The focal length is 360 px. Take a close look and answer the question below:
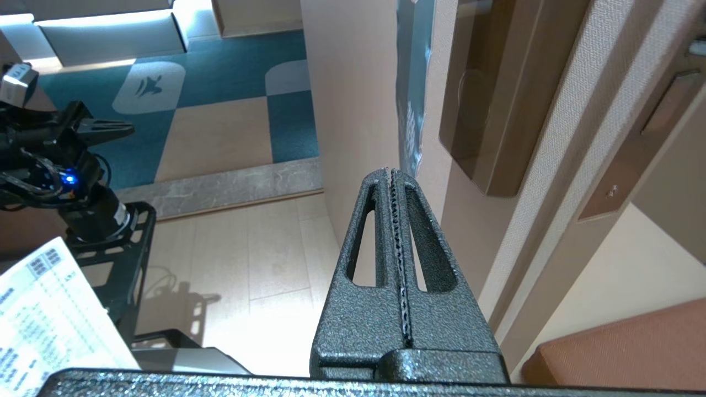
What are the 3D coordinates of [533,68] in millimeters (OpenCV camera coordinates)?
(85, -62, 167)

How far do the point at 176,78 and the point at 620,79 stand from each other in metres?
2.75

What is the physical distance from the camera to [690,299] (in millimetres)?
566

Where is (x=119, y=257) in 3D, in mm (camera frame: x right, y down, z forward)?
(-413, 100, 620)

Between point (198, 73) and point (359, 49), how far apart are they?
2.37 m

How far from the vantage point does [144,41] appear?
105.70 inches

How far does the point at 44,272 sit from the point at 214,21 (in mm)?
3023

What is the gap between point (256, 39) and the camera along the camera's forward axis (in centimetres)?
286.1

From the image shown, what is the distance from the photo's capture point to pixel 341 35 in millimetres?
555

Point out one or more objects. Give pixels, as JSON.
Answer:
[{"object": "sign", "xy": [413, 104]}]

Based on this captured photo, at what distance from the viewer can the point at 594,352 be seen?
0.47 meters

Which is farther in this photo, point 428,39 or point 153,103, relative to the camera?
point 153,103

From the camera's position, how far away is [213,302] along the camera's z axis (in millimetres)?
1140

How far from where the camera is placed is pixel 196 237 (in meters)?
1.35

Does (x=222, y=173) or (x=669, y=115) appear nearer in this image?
(x=669, y=115)

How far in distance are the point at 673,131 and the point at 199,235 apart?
1413mm

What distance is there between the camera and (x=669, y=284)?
58.8 cm
